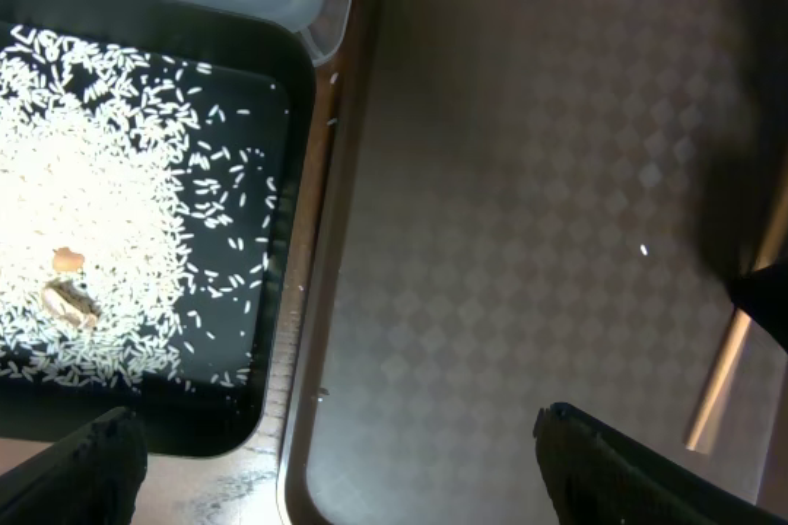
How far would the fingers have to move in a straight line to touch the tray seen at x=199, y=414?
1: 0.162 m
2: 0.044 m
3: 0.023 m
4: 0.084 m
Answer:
1: 0.162 m
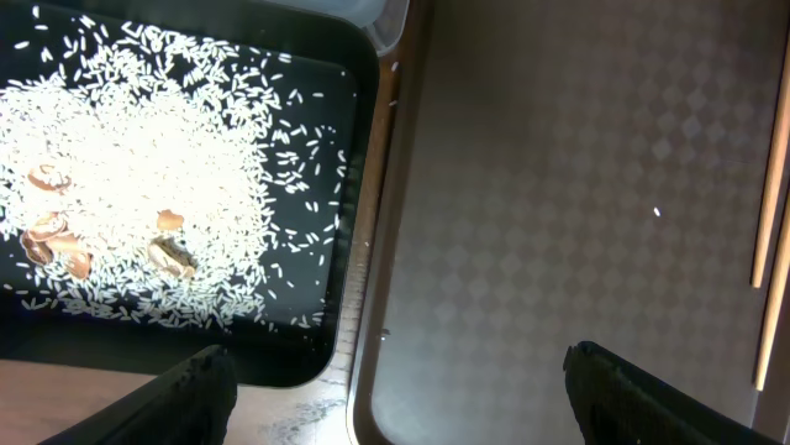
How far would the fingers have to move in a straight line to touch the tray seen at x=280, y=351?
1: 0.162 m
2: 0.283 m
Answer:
1: 0.162 m
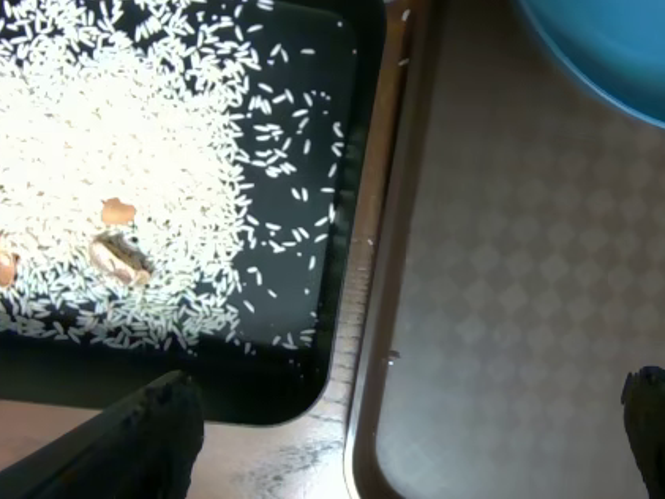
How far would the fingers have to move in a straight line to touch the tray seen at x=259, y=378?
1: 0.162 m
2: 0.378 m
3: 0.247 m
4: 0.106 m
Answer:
1: 0.162 m
